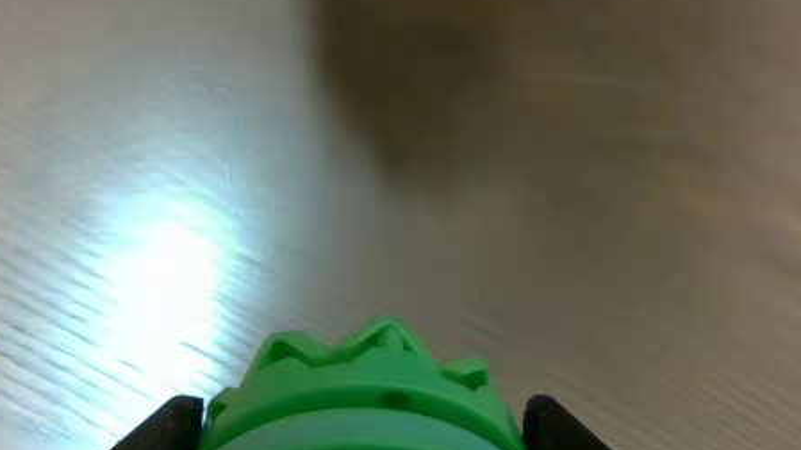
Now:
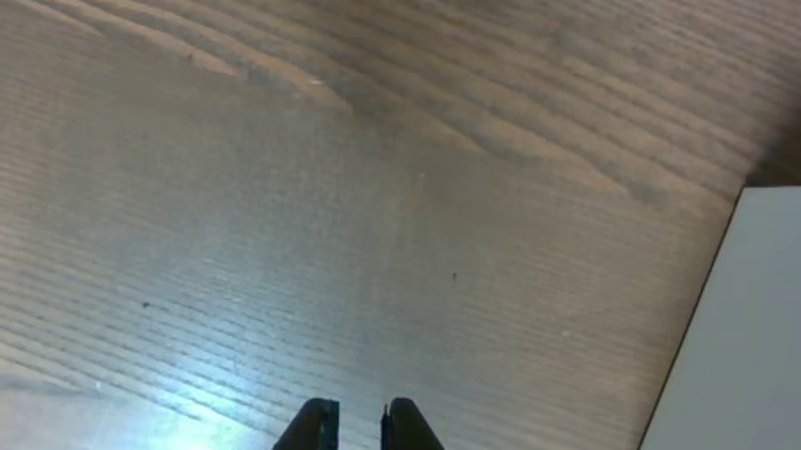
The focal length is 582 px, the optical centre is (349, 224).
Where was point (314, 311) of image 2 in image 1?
hidden
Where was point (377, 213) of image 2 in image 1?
[541, 285]
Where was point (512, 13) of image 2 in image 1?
out of view
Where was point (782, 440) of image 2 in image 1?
out of view
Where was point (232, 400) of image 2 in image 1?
out of view
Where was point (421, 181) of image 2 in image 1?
[619, 255]
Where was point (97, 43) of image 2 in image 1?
out of view
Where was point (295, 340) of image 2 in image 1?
hidden
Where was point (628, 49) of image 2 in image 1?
out of view
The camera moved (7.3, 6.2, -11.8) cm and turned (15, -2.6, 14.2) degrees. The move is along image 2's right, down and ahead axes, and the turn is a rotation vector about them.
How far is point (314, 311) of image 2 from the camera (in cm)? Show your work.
In image 1: hidden, so can't triangulate
Estimated depth: about 31.2 cm
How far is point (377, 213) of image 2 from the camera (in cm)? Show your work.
In image 1: (541, 285)
Lens distortion: small
Corrected for the turn = (541, 285) rotated by (-15, 2.6, -14.2) degrees = (611, 390)
Disparity in x = 611 - 377 = 234 px
Pixels from centre = 611 - 349 = 262 px
Depth = (focal length * move right - pixels from centre * move ahead) / disparity = (582 * 7.3 - 262 * (-11.8)) / 234 = (4248.6 - (-3091.6)) / 234 = 7340.2 / 234 = 31.4 cm
